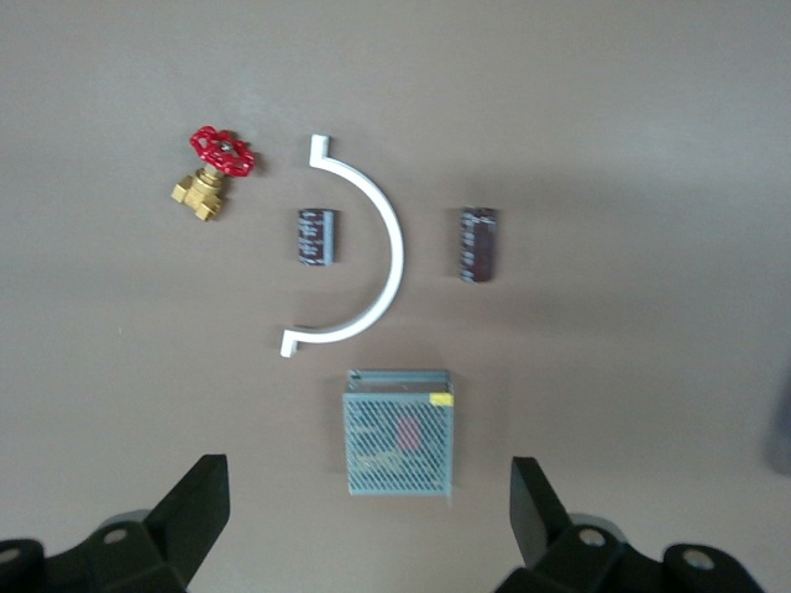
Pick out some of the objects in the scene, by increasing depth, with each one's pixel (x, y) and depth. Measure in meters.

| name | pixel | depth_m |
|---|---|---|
| brass valve | [223, 155] | 0.373 |
| white curved handle | [319, 158] | 0.388 |
| black cylindrical capacitor | [317, 226] | 0.401 |
| black cylindrical capacitor | [477, 247] | 0.405 |
| blue metal mesh box | [399, 424] | 0.440 |

